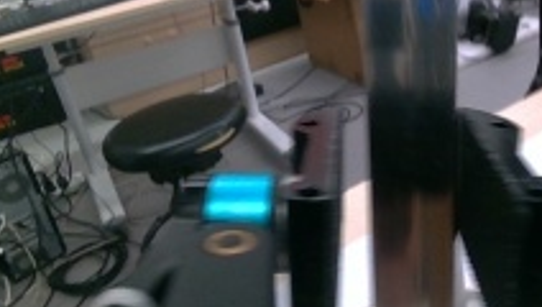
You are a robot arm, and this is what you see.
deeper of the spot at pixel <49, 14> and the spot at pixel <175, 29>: the spot at pixel <175, 29>
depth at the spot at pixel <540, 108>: 0.5 m
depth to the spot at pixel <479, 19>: 2.4 m
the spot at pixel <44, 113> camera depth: 2.7 m
